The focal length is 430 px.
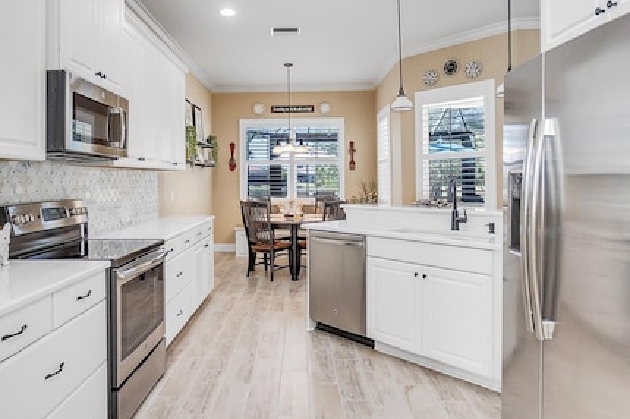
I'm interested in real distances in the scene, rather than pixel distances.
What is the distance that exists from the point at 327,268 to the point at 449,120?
293 cm

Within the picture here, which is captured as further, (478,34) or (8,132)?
(478,34)

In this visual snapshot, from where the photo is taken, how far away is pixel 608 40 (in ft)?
4.70

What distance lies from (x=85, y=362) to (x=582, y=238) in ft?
6.41

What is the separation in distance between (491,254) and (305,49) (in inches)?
149

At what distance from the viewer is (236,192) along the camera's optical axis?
25.2 feet

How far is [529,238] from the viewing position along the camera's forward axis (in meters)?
1.73

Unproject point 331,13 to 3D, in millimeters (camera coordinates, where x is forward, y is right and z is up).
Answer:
(4356, 145, 1957)

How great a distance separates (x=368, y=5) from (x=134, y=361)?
369 centimetres

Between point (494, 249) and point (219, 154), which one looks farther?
point (219, 154)

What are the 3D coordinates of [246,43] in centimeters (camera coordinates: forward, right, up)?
(514, -84, 202)

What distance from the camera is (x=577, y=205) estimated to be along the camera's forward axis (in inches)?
61.3

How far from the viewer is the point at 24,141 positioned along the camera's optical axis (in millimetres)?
1792

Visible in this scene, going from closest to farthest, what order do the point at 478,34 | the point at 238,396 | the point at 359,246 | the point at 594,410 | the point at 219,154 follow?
the point at 594,410 < the point at 238,396 < the point at 359,246 < the point at 478,34 < the point at 219,154

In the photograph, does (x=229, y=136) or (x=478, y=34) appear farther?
(x=229, y=136)

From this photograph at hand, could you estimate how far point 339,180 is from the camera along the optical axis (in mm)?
7819

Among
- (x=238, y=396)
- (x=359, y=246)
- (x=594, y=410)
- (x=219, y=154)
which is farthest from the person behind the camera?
(x=219, y=154)

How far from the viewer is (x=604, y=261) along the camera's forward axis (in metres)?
1.46

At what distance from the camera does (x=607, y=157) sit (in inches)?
56.5

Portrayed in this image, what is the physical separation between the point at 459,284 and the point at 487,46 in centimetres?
334

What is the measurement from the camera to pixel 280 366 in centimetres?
302

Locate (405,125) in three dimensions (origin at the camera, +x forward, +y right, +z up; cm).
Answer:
(595, 115, 112)

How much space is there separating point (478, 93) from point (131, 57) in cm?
385
